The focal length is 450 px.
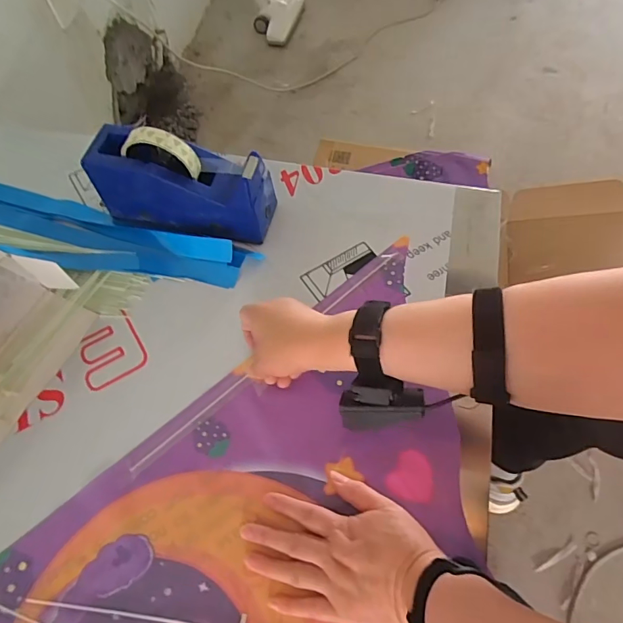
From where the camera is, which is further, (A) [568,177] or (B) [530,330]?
(A) [568,177]

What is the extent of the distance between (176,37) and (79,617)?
1.418m

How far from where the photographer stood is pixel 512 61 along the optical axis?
52.10 inches

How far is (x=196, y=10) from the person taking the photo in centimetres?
137.8

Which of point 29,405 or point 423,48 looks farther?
point 423,48

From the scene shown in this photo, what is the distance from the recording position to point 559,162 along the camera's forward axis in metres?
1.101

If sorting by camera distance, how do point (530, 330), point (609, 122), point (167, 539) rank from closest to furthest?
1. point (530, 330)
2. point (167, 539)
3. point (609, 122)

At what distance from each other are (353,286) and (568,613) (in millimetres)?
668

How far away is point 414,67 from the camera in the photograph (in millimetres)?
1351

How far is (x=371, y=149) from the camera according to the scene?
3.371 ft

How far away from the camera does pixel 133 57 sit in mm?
1126

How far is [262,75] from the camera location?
4.329ft

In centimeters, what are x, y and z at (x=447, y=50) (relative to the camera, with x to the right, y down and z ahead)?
(41.4, -79.0, 137.7)

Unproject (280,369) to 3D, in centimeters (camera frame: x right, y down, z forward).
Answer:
(-2.8, 5.2, 40.9)

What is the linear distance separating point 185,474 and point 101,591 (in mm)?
114

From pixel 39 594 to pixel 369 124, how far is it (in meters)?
1.222

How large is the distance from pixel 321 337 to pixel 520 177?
937mm

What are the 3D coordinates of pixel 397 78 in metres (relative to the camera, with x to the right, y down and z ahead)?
(0.253, -0.681, 1.327)

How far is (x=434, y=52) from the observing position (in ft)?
4.539

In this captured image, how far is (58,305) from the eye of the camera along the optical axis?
52.2 centimetres

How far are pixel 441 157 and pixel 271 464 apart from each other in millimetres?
820

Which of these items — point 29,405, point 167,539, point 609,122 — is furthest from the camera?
point 609,122

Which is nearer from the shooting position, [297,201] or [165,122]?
[297,201]
